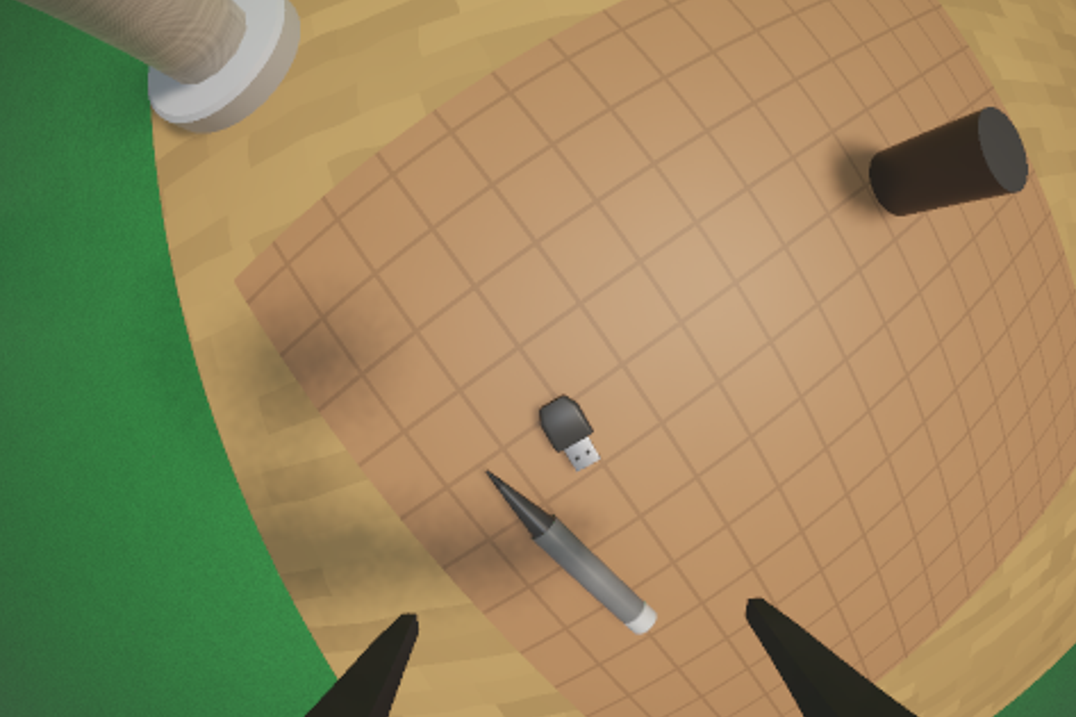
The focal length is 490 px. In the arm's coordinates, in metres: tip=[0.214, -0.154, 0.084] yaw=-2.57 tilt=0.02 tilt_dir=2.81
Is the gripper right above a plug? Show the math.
Plug: pixel (569, 431)
Going straight down, the gripper lands at: (567, 498)
Gap right in the picture ≈ 0.001 m
Gap up in the picture ≈ 0.033 m
Picture right, in the arm's axes = (cos(yaw), sin(yaw)) = (cos(-2.57), sin(-2.57)) = (-0.841, -0.541)
Picture up, in the arm's axes = (-sin(yaw), cos(yaw)) = (0.541, -0.841)
Move = gap right × picture right + gap up × picture up = 0.001 × (-0.841, -0.541) + 0.033 × (0.541, -0.841) = (0.017, -0.028) m
Target = tip + move = (0.214, -0.154) + (0.017, -0.028) = (0.231, -0.182) m
Length of the move = √(0.017² + (-0.028)²) = 0.033 m
Lined up (within 0.02 m)? 0.033 ≥ 0.02, so no
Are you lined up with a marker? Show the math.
Marker: pixel (578, 561)
Going straight down, the gripper lands at: (567, 498)
Gap right in the picture ≈ 0.004 m
Gap up in the picture ≈ -0.025 m
Picture right, in the arm's axes = (cos(yaw), sin(yaw)) = (cos(-2.57), sin(-2.57)) = (-0.841, -0.541)
Picture up, in the arm's axes = (-sin(yaw), cos(yaw)) = (0.541, -0.841)
Move = gap right × picture right + gap up × picture up = 0.004 × (-0.841, -0.541) + (-0.025) × (0.541, -0.841) = (-0.017, 0.019) m
Target = tip + move = (0.214, -0.154) + (-0.017, 0.019) = (0.197, -0.135) m
Length of the move = √((-0.017)² + 0.019²) = 0.025 m
Lined up (within 0.02 m)? 0.025 ≥ 0.02, so no
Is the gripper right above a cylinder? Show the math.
Cylinder: pixel (952, 165)
Going straight down, the gripper lands at: (567, 498)
Gap right in the picture ≈ 0.160 m
Gap up in the picture ≈ 0.148 m
Picture right, in the arm's axes = (cos(yaw), sin(yaw)) = (cos(-2.57), sin(-2.57)) = (-0.841, -0.541)
Picture up, in the arm's axes = (-sin(yaw), cos(yaw)) = (0.541, -0.841)
Move = gap right × picture right + gap up × picture up = 0.160 × (-0.841, -0.541) + 0.148 × (0.541, -0.841) = (-0.054, -0.211) m
Target = tip + move = (0.214, -0.154) + (-0.054, -0.211) = (0.160, -0.365) m
Length of the move = √((-0.054)² + (-0.211)²) = 0.218 m
Lined up (within 0.02 m)? 0.218 ≥ 0.02, so no
